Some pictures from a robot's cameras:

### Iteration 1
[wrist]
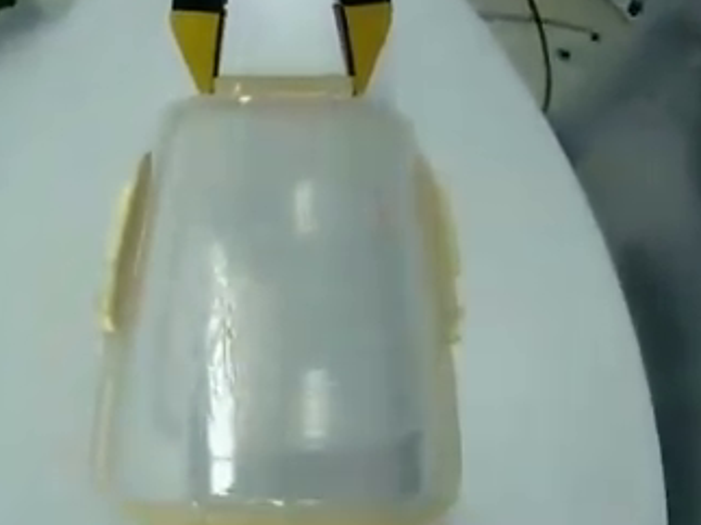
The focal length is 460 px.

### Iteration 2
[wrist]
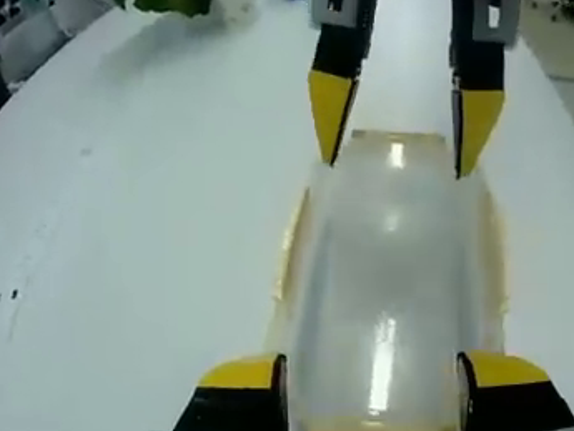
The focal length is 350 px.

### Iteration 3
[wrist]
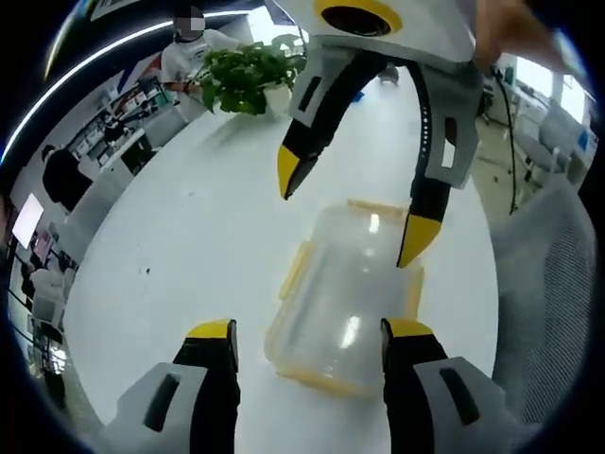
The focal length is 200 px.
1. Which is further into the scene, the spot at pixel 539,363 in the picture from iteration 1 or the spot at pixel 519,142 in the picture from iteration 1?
The spot at pixel 519,142 in the picture from iteration 1
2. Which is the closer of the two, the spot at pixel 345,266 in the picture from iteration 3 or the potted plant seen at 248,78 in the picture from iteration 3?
The spot at pixel 345,266 in the picture from iteration 3
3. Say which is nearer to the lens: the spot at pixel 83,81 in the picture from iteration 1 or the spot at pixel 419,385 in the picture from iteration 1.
The spot at pixel 419,385 in the picture from iteration 1
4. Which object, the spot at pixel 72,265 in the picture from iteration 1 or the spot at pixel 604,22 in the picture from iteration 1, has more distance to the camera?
The spot at pixel 604,22 in the picture from iteration 1
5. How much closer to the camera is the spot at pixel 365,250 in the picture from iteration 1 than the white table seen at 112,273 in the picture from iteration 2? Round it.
4cm
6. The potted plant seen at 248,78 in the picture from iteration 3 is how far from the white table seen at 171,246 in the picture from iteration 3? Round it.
46cm
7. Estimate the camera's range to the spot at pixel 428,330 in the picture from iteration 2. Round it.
21cm
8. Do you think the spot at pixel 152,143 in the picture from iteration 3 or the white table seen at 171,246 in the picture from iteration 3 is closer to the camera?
The white table seen at 171,246 in the picture from iteration 3
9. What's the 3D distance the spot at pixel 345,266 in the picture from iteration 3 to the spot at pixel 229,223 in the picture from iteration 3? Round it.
21cm
